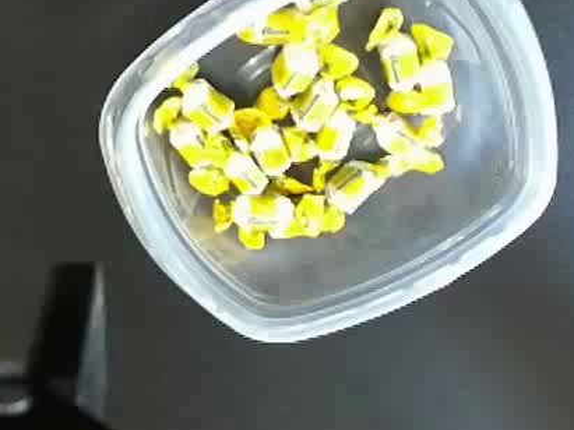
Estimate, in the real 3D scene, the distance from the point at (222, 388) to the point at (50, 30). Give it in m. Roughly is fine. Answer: Best guess: 0.22 m.
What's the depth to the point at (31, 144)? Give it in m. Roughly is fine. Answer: I'd estimate 0.43 m.
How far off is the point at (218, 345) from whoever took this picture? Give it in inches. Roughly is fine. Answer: Roughly 21 in.
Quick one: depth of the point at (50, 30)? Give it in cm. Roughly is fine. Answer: Looks like 41 cm.
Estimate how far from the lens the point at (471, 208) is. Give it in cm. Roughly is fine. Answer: I'd say 49 cm.
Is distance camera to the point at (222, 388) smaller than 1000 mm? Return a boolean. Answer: True
